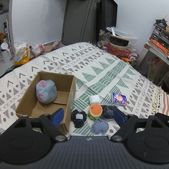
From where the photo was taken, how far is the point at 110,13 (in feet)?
2.518

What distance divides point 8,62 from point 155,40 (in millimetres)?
1867

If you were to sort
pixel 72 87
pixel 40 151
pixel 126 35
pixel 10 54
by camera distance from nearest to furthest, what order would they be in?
pixel 40 151 → pixel 72 87 → pixel 126 35 → pixel 10 54

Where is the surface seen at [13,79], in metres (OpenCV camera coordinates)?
(-0.378, -0.029, 0.409)

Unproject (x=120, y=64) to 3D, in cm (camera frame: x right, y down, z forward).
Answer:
(24.9, -13.9, 64.1)

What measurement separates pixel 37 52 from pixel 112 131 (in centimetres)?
141.6

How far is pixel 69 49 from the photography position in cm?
66.3

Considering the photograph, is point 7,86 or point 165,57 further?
point 165,57

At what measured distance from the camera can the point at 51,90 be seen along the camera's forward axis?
34.3 cm

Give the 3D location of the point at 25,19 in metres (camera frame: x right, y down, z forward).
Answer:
(-0.808, -0.881, 0.901)

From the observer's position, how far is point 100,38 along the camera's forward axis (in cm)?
86.2

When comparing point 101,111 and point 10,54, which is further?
point 10,54

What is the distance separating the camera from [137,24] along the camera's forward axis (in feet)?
2.605

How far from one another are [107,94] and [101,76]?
0.431 ft

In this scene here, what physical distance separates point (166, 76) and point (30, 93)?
1.075 meters

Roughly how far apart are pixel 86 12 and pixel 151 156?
1.516 m

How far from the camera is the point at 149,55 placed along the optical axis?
0.844 metres

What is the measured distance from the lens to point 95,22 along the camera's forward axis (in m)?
0.764

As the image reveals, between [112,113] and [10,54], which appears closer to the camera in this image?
[112,113]

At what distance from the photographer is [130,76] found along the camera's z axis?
56.5 cm

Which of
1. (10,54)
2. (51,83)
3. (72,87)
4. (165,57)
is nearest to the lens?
(72,87)

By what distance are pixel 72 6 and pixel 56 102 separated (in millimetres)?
1545

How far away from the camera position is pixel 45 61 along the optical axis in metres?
0.541
